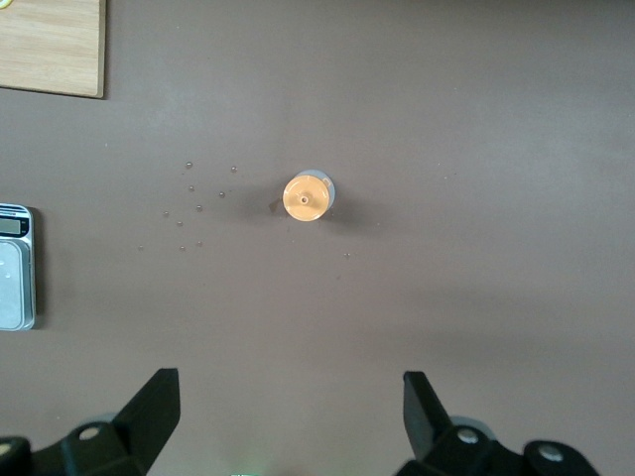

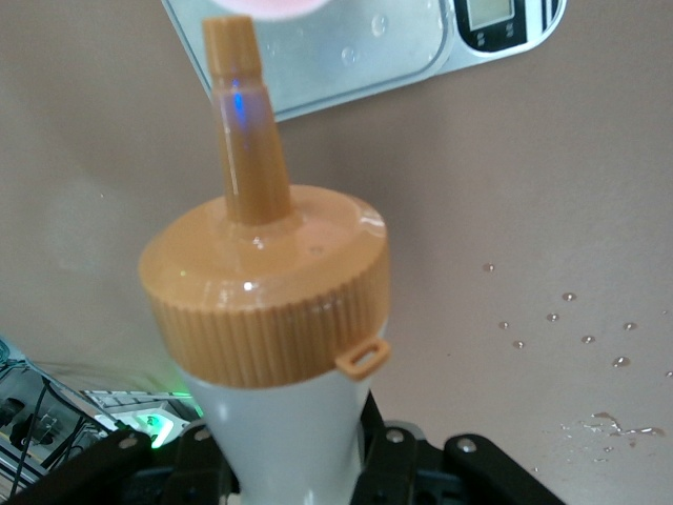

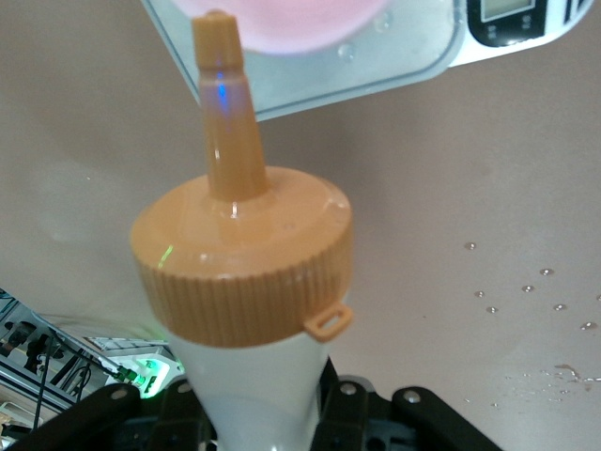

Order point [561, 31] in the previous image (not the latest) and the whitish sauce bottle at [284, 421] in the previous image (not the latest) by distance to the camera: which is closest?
The whitish sauce bottle at [284, 421] in the previous image (not the latest).
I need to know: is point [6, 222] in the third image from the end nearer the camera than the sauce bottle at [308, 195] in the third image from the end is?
No.
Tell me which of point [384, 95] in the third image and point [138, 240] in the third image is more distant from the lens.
Point [384, 95] in the third image.
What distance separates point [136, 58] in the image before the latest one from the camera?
Approx. 28.2 centimetres.
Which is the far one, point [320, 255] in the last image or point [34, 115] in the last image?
Point [34, 115] in the last image.
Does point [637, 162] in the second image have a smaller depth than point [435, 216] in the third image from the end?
Yes.
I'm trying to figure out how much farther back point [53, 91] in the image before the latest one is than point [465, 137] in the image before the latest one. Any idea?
Approx. 4.3 centimetres.
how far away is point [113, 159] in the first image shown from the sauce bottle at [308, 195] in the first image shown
Approx. 35.6 centimetres.
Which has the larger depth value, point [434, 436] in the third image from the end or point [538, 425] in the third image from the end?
Point [538, 425] in the third image from the end.
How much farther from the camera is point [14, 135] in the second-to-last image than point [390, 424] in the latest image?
24.0 centimetres.
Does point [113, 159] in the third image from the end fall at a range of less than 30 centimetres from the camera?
No.
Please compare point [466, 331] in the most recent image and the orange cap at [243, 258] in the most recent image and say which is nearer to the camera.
The orange cap at [243, 258] in the most recent image.
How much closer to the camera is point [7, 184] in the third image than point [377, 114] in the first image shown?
21.0 centimetres.
